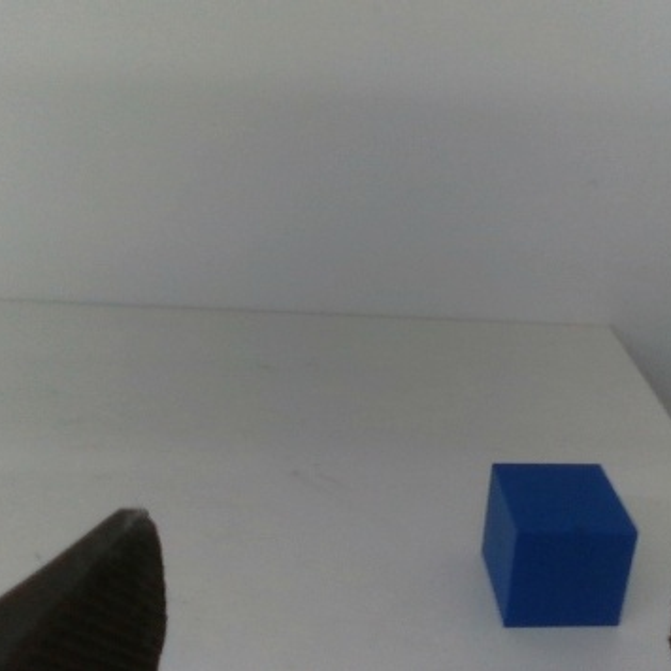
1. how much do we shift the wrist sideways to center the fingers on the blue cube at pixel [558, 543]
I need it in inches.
2.5 inches right
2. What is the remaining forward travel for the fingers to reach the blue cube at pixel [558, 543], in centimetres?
About 18.8 centimetres
